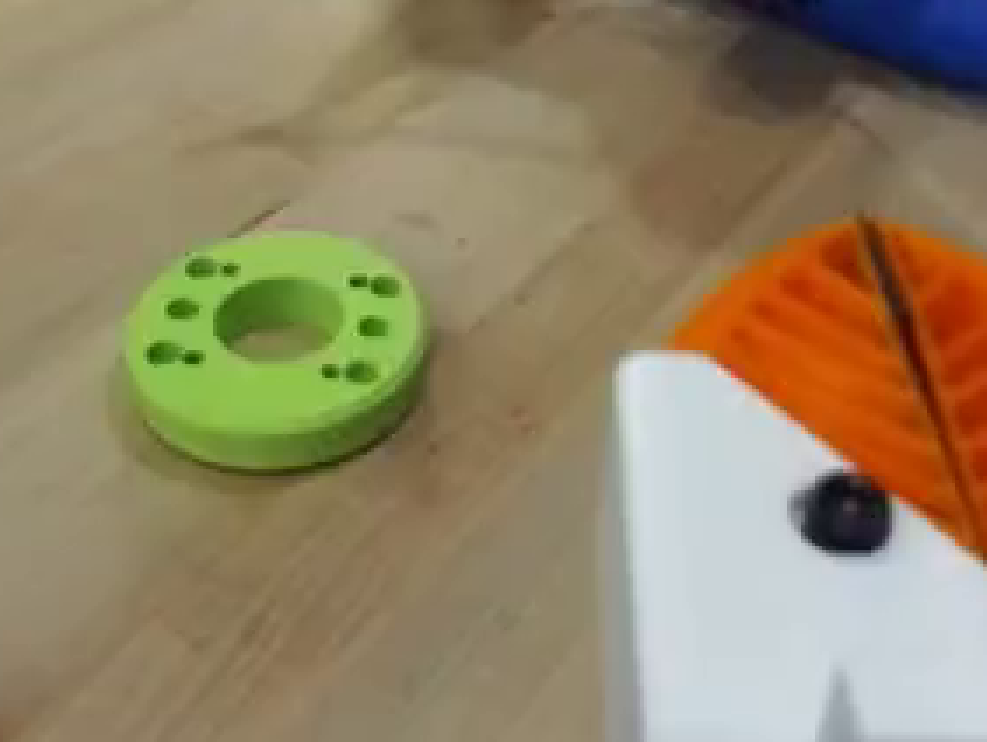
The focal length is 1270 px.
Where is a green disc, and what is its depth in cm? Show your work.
Pixel: (278, 334)
Opposite edges: (124, 350), (425, 350)
Span in the image = 425 - 124 = 301 px
Physical span: about 8.7 cm
Distance = focal length * physical span / span in the image = 1270 * 8.7 / 301 = 36.7 cm
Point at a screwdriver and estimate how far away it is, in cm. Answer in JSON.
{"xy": [939, 22], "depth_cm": 53.1}
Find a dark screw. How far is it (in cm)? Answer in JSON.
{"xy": [838, 505], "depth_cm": 10.9}
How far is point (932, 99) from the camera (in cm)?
55.0
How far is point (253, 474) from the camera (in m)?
0.363
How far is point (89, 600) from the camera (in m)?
0.327
